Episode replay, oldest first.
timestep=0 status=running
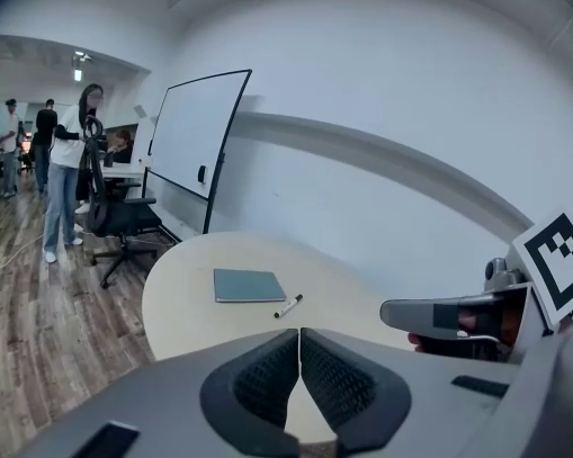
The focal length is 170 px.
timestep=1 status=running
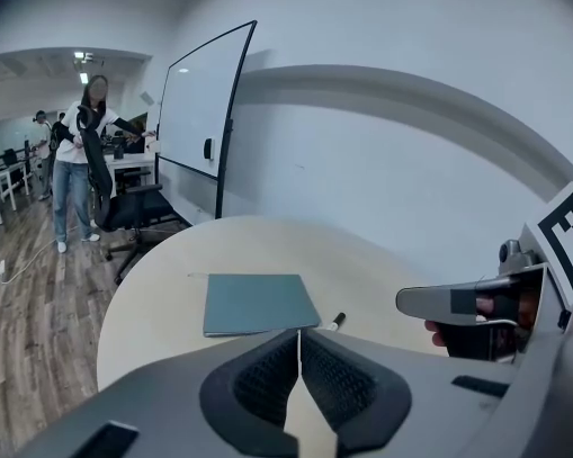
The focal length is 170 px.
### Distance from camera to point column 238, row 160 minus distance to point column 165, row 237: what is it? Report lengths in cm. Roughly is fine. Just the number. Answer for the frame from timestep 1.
-33

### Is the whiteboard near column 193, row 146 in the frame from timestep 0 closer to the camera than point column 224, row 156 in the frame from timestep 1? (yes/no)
no

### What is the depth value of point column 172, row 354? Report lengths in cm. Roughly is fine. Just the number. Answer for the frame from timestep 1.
20

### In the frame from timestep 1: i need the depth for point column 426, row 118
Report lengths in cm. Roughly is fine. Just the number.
57

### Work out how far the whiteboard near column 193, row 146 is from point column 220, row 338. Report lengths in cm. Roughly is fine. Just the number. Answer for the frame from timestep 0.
135

